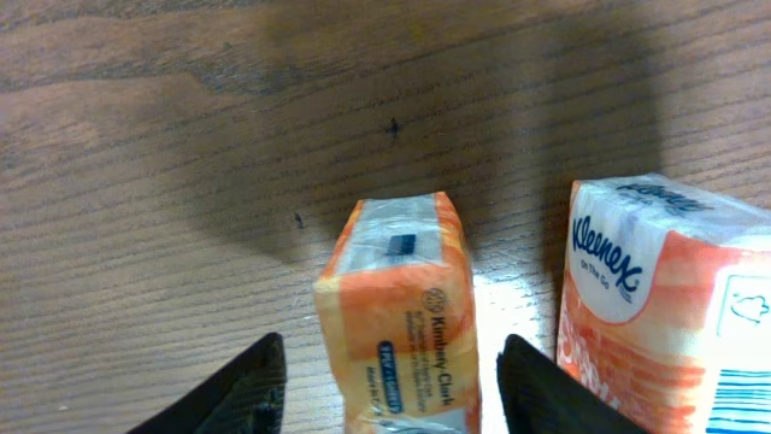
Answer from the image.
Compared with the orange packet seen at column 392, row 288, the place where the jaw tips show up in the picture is lower.
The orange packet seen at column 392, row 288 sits 4 centimetres from the gripper's fingertips.
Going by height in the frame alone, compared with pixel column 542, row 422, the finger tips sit higher.
